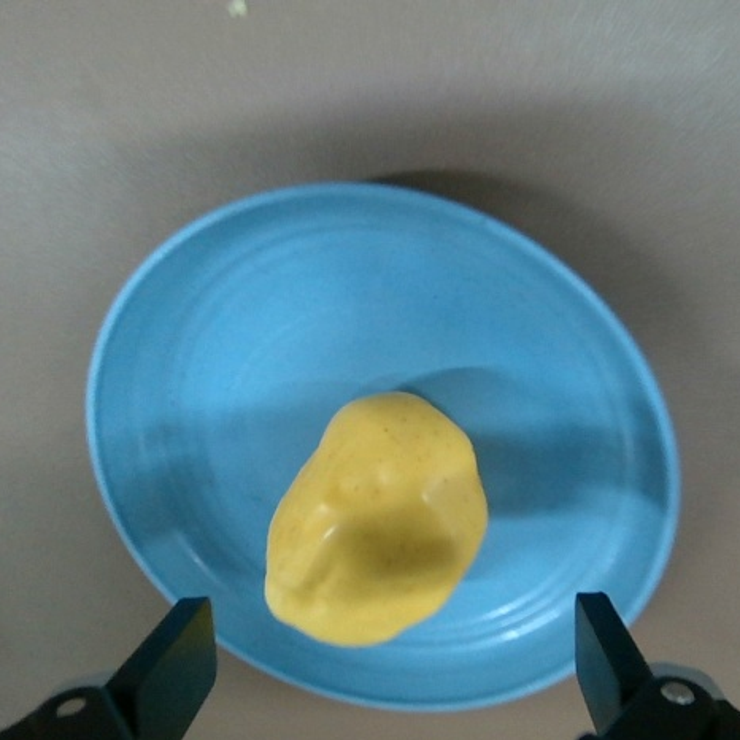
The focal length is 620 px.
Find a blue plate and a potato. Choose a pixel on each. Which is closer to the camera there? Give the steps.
Blue plate: pixel (210, 366), depth ≈ 21.6 cm
Potato: pixel (377, 539), depth ≈ 18.7 cm
Depths: 18.7 < 21.6
Answer: potato
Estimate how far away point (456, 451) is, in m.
0.197
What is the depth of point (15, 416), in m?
0.255
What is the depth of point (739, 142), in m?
0.172
